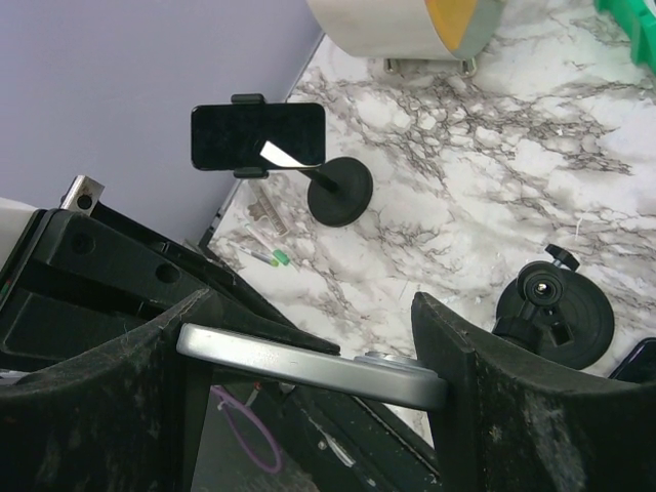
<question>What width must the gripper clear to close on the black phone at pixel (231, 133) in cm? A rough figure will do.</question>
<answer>About 7 centimetres across.</answer>
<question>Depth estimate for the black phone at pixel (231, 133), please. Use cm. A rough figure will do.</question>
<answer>It's about 43 centimetres away.</answer>
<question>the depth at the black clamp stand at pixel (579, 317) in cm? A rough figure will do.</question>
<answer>41 centimetres, roughly.</answer>
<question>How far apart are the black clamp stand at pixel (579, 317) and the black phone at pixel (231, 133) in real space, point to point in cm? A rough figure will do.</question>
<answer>Approximately 41 centimetres.</answer>
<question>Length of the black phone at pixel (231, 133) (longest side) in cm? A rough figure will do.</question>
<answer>It's about 14 centimetres long.</answer>
